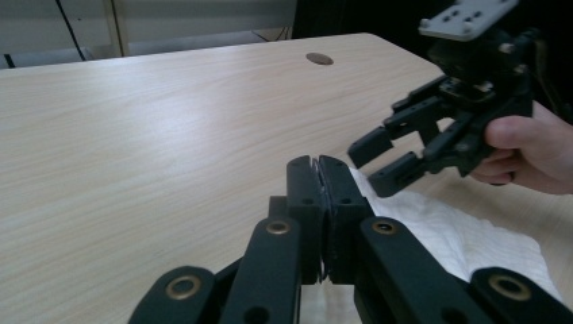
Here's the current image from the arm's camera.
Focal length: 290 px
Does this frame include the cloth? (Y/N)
Y.
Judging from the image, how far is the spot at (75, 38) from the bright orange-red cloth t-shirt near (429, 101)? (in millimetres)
Not in view.
